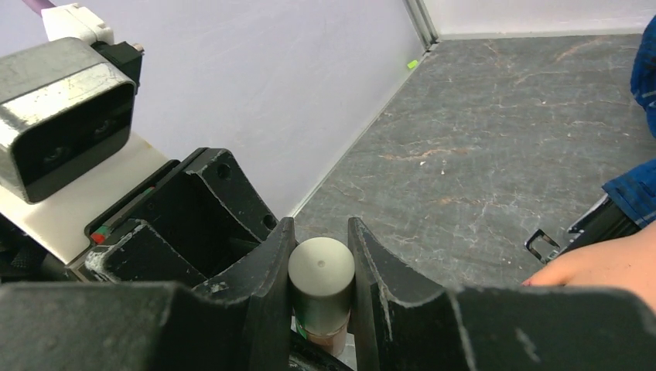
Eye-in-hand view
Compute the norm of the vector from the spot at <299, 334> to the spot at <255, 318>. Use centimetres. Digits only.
8.6
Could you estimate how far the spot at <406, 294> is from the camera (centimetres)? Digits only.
7.0
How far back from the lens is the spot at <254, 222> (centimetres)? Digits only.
15.5
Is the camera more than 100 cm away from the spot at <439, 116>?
no
